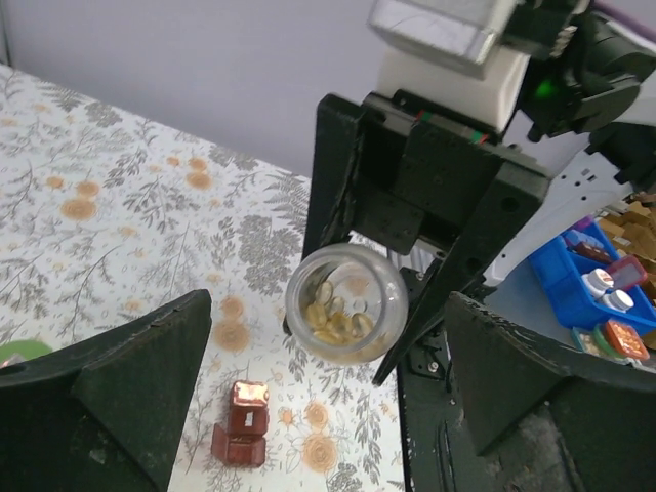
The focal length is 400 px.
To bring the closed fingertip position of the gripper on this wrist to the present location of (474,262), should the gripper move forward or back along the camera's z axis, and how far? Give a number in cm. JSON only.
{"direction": "forward", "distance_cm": 3.2}

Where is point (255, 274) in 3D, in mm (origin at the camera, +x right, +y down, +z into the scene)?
(-106, 35, 575)

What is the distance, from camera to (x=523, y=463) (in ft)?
0.29

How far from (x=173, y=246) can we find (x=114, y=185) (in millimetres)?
134

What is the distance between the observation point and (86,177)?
1.847 feet

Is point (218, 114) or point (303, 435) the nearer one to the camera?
point (303, 435)

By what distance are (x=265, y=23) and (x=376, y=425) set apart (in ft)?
2.02

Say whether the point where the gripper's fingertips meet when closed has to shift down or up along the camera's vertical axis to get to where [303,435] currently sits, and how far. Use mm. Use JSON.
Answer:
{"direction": "down", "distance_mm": 193}

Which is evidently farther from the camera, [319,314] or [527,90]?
[527,90]

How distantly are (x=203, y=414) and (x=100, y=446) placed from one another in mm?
383

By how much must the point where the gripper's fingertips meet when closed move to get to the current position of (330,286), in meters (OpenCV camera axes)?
(0.002, -0.004, 0.016)

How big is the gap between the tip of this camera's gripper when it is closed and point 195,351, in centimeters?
4.8

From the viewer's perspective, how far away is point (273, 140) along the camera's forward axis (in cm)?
77.7

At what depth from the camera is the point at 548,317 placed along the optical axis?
0.79m

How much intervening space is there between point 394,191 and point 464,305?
9.3 cm

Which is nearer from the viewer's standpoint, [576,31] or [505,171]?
[505,171]

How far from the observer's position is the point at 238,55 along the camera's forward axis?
2.183 feet

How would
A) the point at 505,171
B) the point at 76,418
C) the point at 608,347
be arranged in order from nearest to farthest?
the point at 76,418, the point at 505,171, the point at 608,347

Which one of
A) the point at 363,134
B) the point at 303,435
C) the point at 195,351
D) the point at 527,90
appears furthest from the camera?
the point at 303,435

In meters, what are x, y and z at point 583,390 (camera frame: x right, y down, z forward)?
(0.043, 0.024, 0.067)

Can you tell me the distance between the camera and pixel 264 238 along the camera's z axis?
0.63m

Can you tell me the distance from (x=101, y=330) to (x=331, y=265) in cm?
38.3

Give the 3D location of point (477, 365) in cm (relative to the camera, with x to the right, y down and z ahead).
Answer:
(4.3, 3.4, 11.5)

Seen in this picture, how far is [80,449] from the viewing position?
0.07 meters

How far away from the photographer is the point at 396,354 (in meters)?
0.20

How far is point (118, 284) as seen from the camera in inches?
18.93

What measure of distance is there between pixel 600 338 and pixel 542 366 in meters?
0.83
